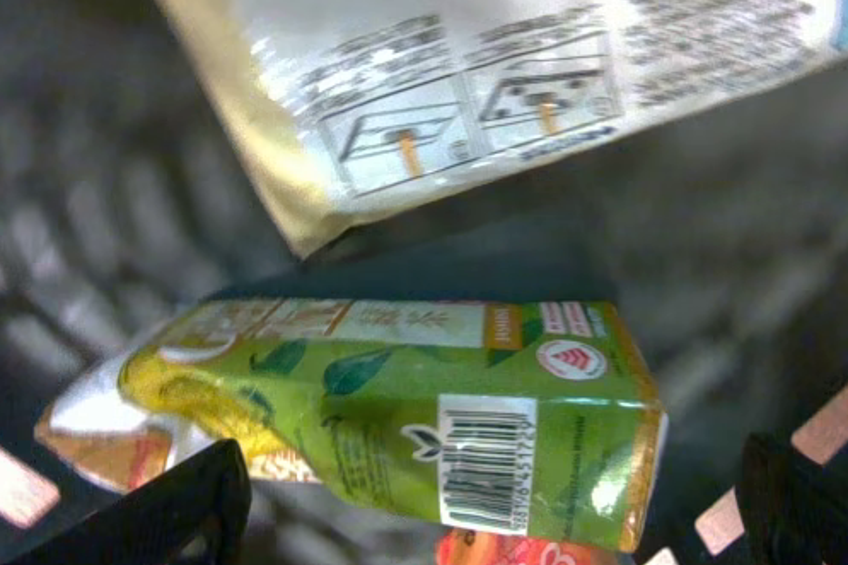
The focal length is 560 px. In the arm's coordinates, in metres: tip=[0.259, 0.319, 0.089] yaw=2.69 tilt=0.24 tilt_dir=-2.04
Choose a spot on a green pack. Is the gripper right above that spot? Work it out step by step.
Green pack: pixel (466, 412)
Where the gripper would land: (491, 428)
Offset right in the picture ≈ -0.005 m
Offset up in the picture ≈ 0.003 m
Picture right, in the arm's axes = (cos(yaw), sin(yaw)) = (cos(2.69), sin(2.69)) = (-0.900, 0.436)
Picture up, in the arm's axes = (-sin(yaw), cos(yaw)) = (-0.436, -0.900)
Move = offset right · picture right + offset up · picture up = -0.005 · (-0.900, 0.436) + 0.003 · (-0.436, -0.900) = (0.003, -0.005) m
Target = tip + move = (0.259, 0.319) + (0.003, -0.005) = (0.262, 0.314) m
Distance to move = √(0.003² + (-0.005)²) = 0.006 m
Lined up (within 0.02 m)? 0.006 < 0.02, so yes
